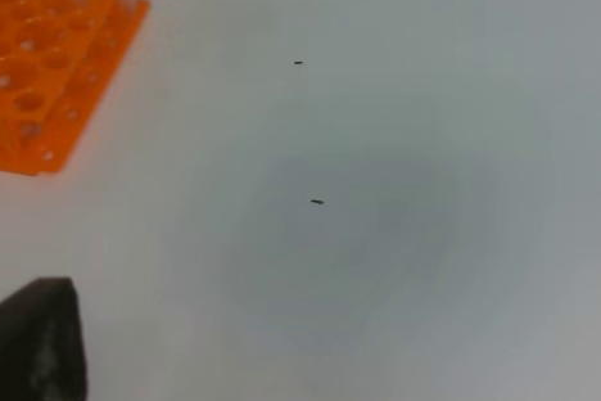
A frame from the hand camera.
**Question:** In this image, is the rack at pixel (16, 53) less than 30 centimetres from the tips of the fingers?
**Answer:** no

